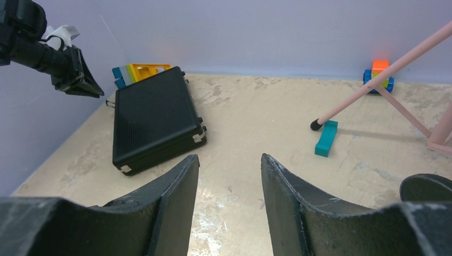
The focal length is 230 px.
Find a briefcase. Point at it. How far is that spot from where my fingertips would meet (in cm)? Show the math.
Where the fingertips would meet: at (227, 172), depth ≈ 14.8 cm
Briefcase: at (155, 120), depth ≈ 55.1 cm
Forward = object depth − fingertip depth = 55.1 − 14.8 = 40.3 cm
Right of the fingertips ≈ -17.6 cm
Down from the fingertips ≈ -5.2 cm
Straight-line distance = √(forward² + right² + down²) = √(40.3² + (-17.6)² + (-5.2)²) = 44.3 cm
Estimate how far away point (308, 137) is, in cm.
48.7
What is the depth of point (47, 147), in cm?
69.5
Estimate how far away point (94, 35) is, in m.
0.779
